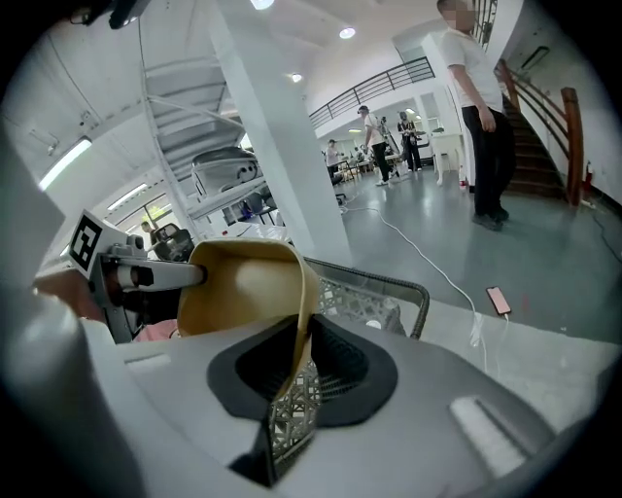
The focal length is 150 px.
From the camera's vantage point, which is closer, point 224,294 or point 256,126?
point 224,294

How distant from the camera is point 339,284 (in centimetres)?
41.3

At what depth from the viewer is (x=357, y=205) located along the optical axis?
2.079 metres

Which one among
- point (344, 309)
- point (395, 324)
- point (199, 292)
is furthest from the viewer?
point (344, 309)

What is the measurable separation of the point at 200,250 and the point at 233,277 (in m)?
0.052

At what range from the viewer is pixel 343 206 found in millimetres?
2292

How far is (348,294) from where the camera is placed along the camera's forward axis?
370 mm

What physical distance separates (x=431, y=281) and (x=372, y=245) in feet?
1.775

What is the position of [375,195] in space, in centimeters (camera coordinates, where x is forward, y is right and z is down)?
(216.4, 104.2, -79.0)

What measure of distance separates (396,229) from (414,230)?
6.23 inches

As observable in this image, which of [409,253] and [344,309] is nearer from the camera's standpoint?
[344,309]

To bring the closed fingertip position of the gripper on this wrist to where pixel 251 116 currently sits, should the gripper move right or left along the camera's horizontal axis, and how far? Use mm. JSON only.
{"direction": "left", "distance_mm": 257}

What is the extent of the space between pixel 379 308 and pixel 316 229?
0.482m

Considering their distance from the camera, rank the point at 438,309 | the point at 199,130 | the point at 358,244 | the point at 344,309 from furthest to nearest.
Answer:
the point at 358,244
the point at 199,130
the point at 438,309
the point at 344,309

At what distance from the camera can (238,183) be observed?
2.436ft

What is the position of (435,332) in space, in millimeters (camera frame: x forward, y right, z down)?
(429, 501, 344)

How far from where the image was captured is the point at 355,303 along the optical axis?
0.337 metres

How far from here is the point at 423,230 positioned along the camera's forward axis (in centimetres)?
100.4

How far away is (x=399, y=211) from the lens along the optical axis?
1.423 m

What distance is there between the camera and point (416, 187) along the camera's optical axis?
1.873 m

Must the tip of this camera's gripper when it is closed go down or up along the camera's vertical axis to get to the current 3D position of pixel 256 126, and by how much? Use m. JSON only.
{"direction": "up", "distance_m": 0.583}

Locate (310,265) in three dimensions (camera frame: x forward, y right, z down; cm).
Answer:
(54.7, 0.2, 7.3)

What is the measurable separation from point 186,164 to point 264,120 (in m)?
1.056

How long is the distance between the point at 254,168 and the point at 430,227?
135.8 cm

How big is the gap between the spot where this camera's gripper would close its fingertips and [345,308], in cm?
26.8

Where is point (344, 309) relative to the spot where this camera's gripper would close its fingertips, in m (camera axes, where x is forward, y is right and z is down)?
(0.230, 0.091, 0.103)
